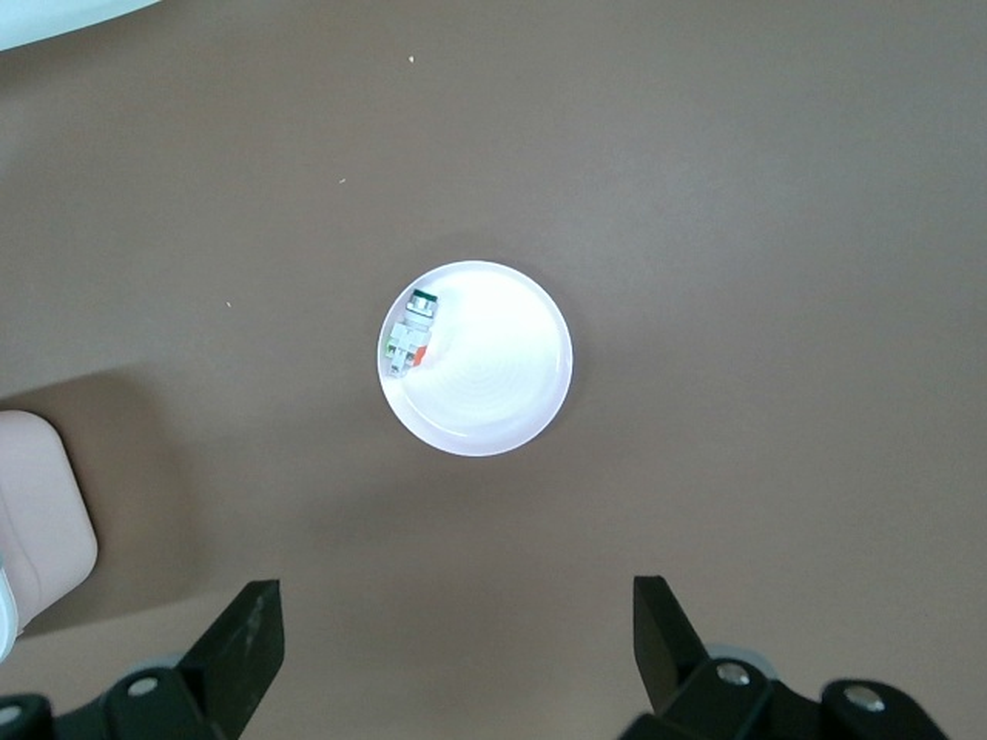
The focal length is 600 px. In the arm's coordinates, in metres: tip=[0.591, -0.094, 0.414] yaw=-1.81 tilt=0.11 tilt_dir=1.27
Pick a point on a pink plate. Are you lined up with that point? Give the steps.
Pink plate: pixel (517, 386)
Spot straight below the gripper: (527, 387)
Gap right in the image ≈ -0.009 m
Gap up in the image ≈ 0.001 m
Image right, in the arm's axes = (cos(yaw), sin(yaw)) = (cos(-1.81), sin(-1.81)) = (-0.237, -0.972)
Image up, in the arm's axes = (-sin(yaw), cos(yaw)) = (0.972, -0.237)
Move = gap right × image right + gap up × image up = -0.009 × (-0.237, -0.972) + 0.001 × (0.972, -0.237) = (0.003, 0.009) m
Goal = tip + move = (0.591, -0.094) + (0.003, 0.009) = (0.594, -0.085) m
Distance to move = √(0.003² + 0.009²) = 0.009 m
Lined up (within 0.02 m)? 0.009 < 0.02, so yes
